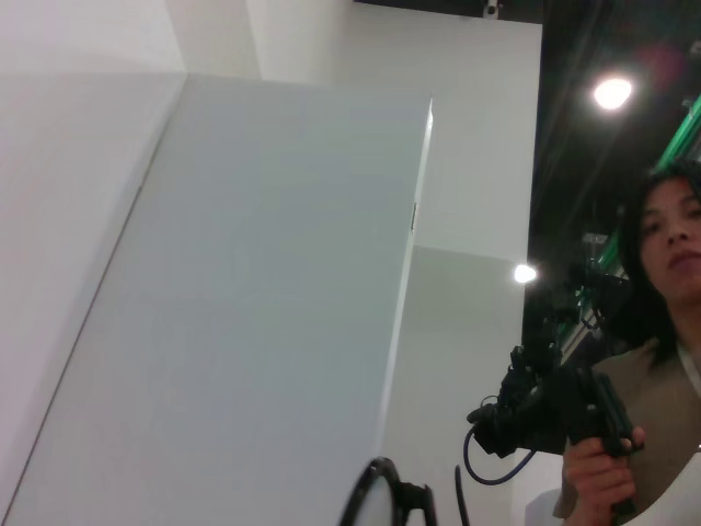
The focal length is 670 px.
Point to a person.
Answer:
(657, 363)

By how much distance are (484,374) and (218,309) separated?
109.1cm

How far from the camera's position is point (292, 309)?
82.5cm

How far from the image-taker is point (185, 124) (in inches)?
37.76

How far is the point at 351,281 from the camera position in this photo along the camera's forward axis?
84.1 cm

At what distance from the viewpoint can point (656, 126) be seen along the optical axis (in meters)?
3.440

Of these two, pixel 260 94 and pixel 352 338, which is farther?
pixel 260 94

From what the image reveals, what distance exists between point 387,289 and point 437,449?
3.058 ft

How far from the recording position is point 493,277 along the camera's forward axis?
189.2cm

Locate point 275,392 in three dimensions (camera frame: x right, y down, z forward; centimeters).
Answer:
(-7.9, 14.8, 77.9)

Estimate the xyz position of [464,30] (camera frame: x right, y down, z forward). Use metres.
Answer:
(0.421, -0.818, 2.324)

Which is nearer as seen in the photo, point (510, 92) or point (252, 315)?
point (252, 315)

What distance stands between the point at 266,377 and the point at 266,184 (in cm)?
27.3

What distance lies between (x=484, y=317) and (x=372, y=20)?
3.732ft

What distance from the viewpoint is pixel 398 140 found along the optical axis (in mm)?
942

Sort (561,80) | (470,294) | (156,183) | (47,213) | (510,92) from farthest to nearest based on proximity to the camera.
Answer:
(561,80) > (510,92) > (470,294) > (156,183) > (47,213)

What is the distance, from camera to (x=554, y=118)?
3703 millimetres

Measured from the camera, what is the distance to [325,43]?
197.7 centimetres
